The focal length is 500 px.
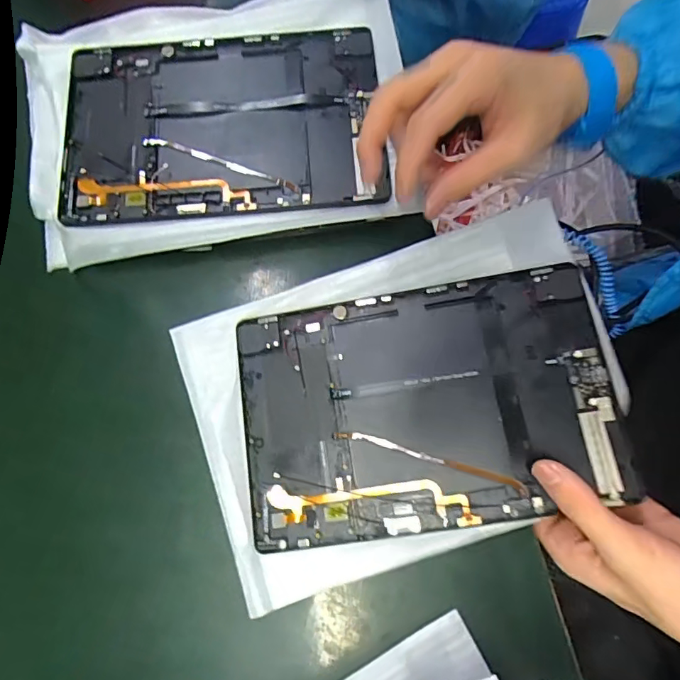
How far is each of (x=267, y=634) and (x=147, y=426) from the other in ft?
0.501

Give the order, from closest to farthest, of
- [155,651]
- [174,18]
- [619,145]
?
[155,651]
[619,145]
[174,18]

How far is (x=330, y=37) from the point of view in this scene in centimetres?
39.3

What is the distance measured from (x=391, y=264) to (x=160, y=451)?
0.670 feet

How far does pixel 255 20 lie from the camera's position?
0.393 m

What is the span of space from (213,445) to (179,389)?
0.048 m

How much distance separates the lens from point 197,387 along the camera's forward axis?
342 millimetres

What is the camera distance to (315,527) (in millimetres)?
312

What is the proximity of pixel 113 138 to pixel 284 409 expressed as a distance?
0.236m

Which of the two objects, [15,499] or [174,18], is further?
[174,18]

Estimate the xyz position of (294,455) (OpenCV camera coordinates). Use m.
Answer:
(-0.030, 0.076, 0.326)

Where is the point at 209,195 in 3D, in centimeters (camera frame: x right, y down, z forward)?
(-9.3, -10.3, 35.2)

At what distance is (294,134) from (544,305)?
220mm

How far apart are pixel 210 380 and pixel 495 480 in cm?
19.8

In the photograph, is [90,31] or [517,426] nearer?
[517,426]

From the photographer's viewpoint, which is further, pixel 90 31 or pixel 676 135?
pixel 90 31

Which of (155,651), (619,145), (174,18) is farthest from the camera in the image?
(174,18)

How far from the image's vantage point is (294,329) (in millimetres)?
347

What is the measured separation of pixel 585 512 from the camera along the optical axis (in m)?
0.271

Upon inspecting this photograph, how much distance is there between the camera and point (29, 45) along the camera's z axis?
14.88 inches

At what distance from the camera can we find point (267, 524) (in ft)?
1.033

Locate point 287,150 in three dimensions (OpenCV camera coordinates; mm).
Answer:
(-39, -142, 370)

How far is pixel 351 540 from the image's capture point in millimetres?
308
